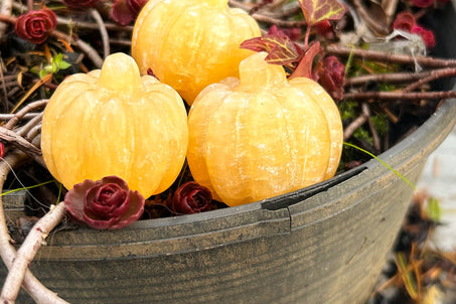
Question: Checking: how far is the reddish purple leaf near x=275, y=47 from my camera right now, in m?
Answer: 0.268 metres

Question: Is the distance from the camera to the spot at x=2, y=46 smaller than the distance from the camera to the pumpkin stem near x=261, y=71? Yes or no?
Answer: no

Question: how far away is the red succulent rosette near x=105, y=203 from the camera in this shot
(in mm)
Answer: 242 millimetres

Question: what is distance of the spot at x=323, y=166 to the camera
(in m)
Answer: 0.273 metres

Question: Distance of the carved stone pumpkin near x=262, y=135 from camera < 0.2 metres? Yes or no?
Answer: no

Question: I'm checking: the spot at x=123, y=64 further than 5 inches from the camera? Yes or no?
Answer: yes

